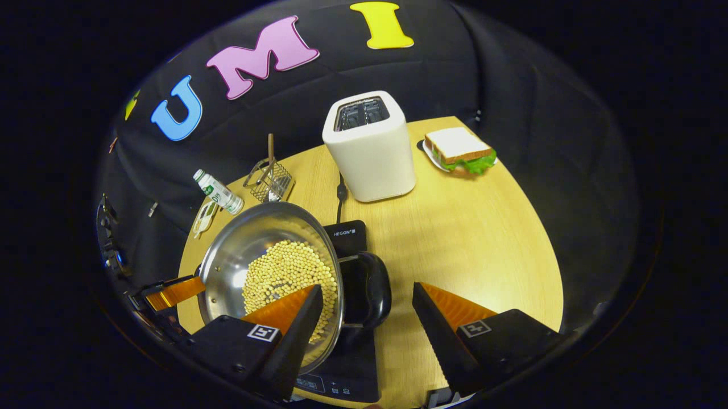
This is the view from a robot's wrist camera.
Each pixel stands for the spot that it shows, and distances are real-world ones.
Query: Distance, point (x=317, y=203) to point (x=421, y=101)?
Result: Approximately 0.595m.
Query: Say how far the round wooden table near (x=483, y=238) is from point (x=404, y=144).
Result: Approximately 0.196m.
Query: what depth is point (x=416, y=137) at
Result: Approximately 0.424m.
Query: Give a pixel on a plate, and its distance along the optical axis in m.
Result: (x=434, y=160), 0.340m
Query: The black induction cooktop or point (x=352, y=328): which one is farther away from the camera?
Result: The black induction cooktop.
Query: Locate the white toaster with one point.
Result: (x=370, y=149)
